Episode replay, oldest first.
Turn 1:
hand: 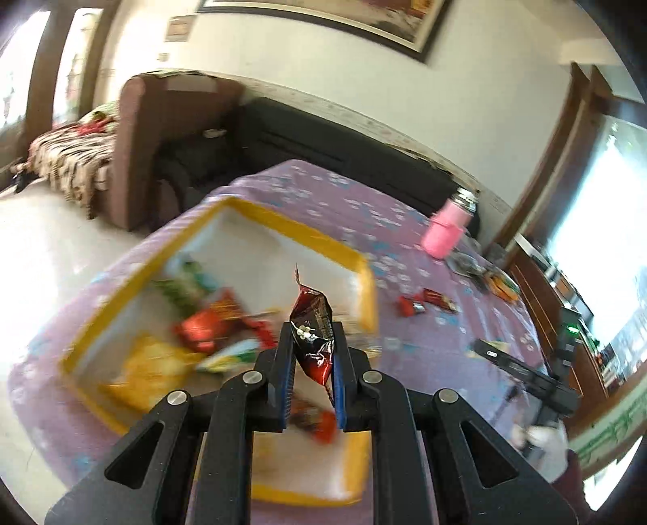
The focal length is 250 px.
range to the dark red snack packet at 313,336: 11.0 cm
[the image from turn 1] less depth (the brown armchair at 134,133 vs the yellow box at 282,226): The yellow box
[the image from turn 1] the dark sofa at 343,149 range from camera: 147.8 cm
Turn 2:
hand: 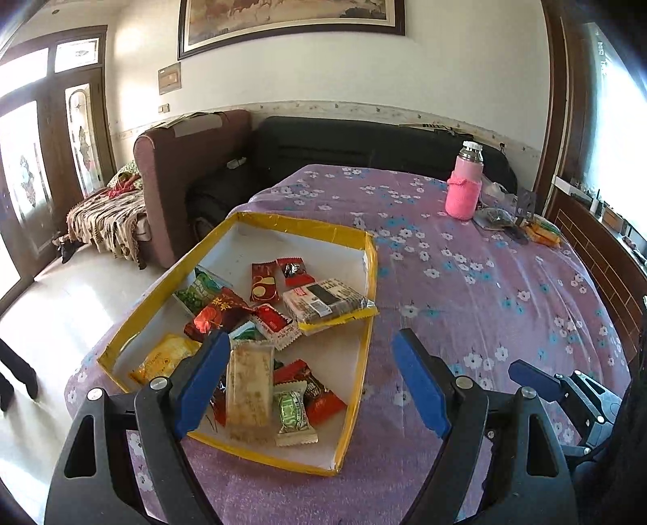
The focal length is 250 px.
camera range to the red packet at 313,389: 19.6 cm
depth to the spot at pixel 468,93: 117.1 cm
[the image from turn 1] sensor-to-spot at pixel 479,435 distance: 4.6 cm
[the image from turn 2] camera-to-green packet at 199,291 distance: 26.4 cm
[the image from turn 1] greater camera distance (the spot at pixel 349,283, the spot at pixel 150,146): The spot at pixel 150,146
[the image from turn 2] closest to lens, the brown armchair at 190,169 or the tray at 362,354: The tray
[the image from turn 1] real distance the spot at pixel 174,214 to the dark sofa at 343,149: 111.1 cm
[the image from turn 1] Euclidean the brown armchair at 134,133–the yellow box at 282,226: 110.0 cm
